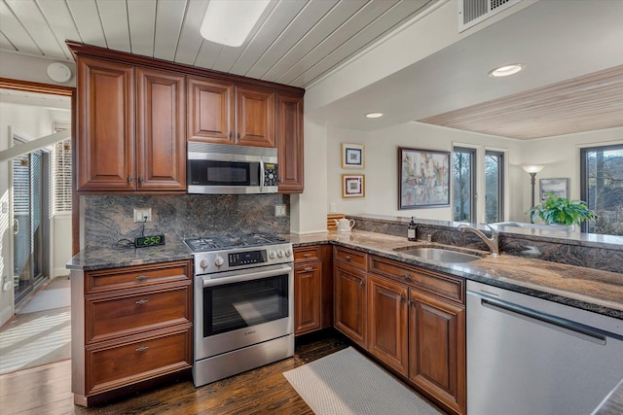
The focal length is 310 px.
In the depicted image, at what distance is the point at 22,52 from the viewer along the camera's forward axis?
7.51ft

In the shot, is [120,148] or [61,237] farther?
[61,237]

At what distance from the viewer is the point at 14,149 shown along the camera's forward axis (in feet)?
8.64

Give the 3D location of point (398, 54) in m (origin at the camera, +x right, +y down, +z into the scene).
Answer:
(0.53, -0.93, 1.86)

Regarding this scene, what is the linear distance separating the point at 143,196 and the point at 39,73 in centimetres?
119

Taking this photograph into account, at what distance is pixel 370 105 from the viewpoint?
2.62 m

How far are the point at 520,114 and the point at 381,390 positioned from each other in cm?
380

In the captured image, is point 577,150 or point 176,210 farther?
point 577,150

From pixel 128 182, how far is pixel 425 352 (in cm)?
239

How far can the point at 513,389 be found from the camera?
146 cm

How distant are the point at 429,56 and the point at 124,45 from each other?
79.3 inches

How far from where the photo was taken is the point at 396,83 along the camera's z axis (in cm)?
208

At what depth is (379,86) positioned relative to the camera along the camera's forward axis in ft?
7.02

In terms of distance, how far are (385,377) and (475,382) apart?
0.77 metres

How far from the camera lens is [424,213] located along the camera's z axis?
4508 mm

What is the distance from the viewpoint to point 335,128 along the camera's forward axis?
352 cm

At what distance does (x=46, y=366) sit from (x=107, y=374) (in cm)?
85

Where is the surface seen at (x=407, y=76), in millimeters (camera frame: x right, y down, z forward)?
(616, -844, 1960)

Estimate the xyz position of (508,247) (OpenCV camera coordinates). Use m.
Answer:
(1.31, 0.27, 2.03)

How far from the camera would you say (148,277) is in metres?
2.05

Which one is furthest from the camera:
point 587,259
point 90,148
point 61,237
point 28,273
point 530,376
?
point 61,237

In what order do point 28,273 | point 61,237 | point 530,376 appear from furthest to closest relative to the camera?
point 61,237
point 28,273
point 530,376

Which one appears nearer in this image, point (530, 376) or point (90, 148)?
point (530, 376)
